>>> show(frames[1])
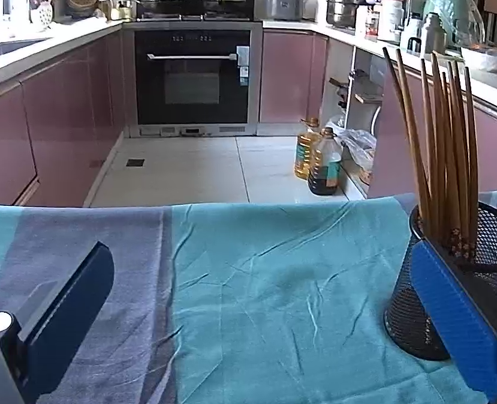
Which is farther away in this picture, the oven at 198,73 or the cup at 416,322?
oven

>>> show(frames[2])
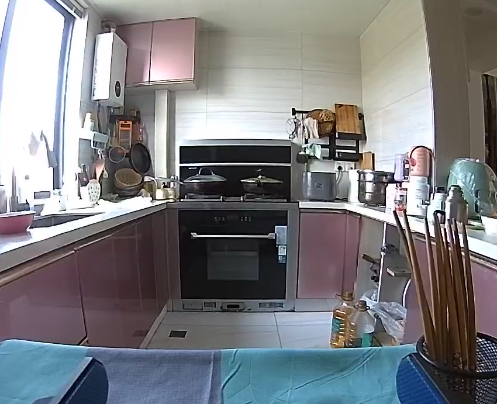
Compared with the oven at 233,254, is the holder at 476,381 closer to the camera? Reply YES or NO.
YES

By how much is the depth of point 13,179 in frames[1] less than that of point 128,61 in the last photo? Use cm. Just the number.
169.5

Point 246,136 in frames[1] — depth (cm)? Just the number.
241.6

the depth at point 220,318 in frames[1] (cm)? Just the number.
27.5

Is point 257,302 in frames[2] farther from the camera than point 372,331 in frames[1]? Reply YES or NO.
YES

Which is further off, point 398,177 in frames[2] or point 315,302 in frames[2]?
point 315,302 in frames[2]

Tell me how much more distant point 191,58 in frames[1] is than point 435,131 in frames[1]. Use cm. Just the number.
187.0

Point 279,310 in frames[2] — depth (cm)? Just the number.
240.4

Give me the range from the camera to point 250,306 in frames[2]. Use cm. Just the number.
239.6

